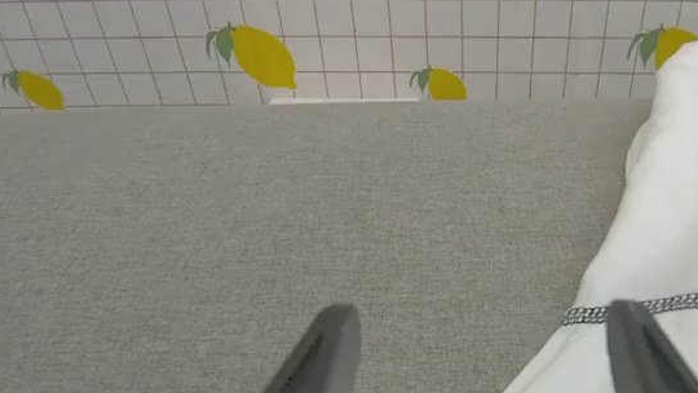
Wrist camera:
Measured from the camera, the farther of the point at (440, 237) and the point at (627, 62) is the point at (627, 62).
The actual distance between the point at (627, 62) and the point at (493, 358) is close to 0.788 m.
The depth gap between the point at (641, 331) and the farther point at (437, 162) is 0.253 m.
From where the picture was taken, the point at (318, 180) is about 0.338 m away.
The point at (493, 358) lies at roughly 0.217 m from the camera.
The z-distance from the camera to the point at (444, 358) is 0.220 m.
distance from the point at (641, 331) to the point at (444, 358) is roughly 0.136 m
